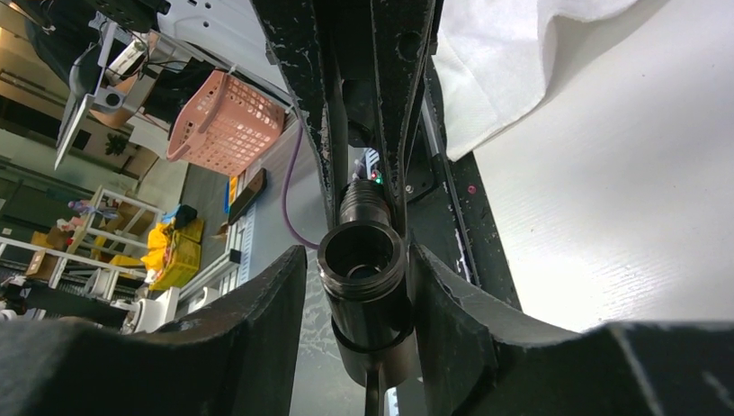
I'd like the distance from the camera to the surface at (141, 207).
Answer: 424.5 centimeters.
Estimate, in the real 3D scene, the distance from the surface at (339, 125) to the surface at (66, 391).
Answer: 12.6 centimeters.
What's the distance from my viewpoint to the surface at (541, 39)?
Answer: 39.2 centimeters.
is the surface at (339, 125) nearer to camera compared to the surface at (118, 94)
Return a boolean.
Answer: True
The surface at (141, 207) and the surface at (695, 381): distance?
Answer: 491.2 centimeters.
